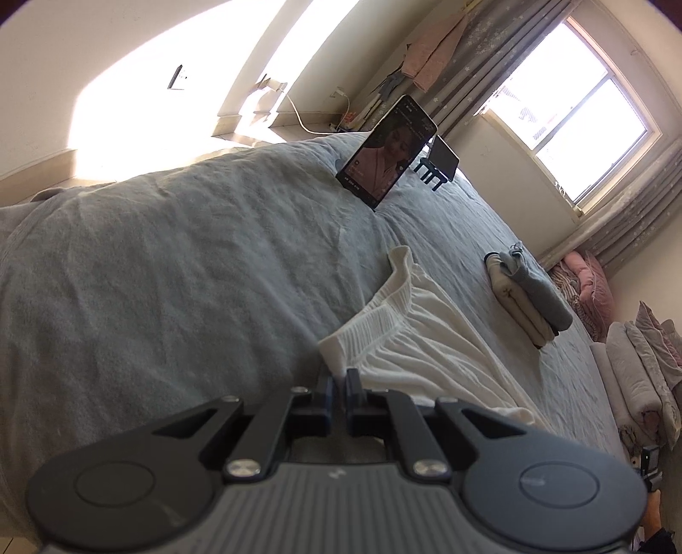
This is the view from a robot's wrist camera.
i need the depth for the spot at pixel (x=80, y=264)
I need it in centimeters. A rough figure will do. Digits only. 11
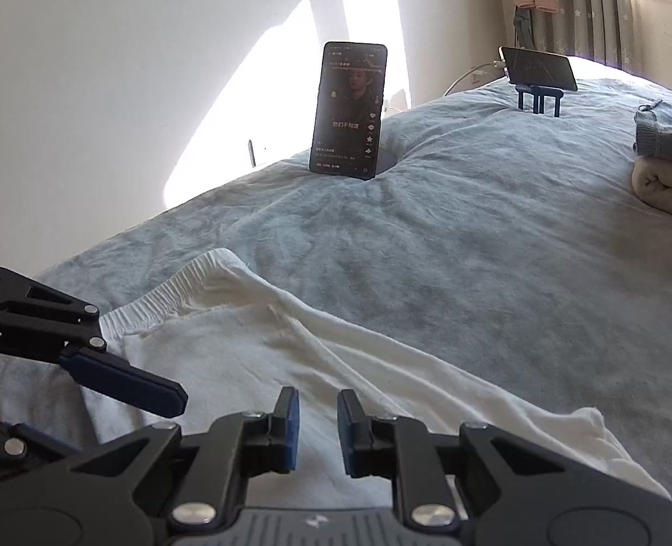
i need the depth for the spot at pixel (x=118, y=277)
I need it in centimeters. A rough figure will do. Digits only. 30
